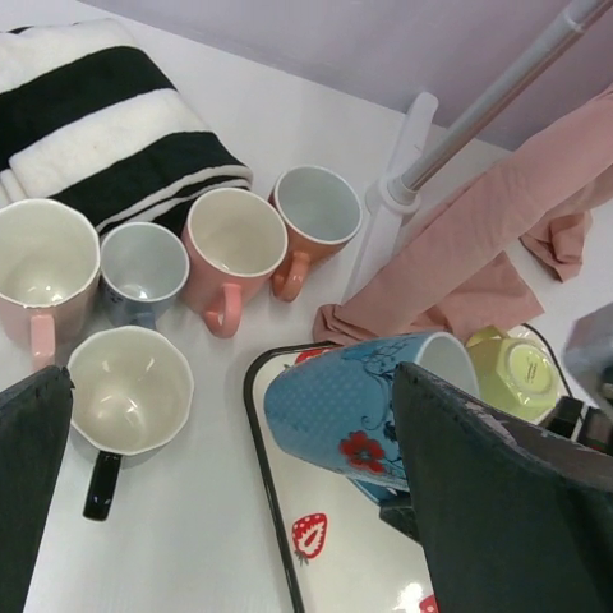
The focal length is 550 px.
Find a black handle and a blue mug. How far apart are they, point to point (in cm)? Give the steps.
Black handle: at (106, 469), depth: about 33.2 cm
Blue mug: at (328, 409), depth: about 28.7 cm
Gap in the image plane: about 13.4 cm
Depth gap = 33.2 - 28.7 = 4.5 cm
Straight-line distance = sqrt(gap in the image plane^2 + depth gap^2) = sqrt(13.4^2 + 4.5^2) = 14.1 cm
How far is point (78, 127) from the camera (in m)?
0.493
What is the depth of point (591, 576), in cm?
6.6
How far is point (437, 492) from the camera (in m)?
0.116
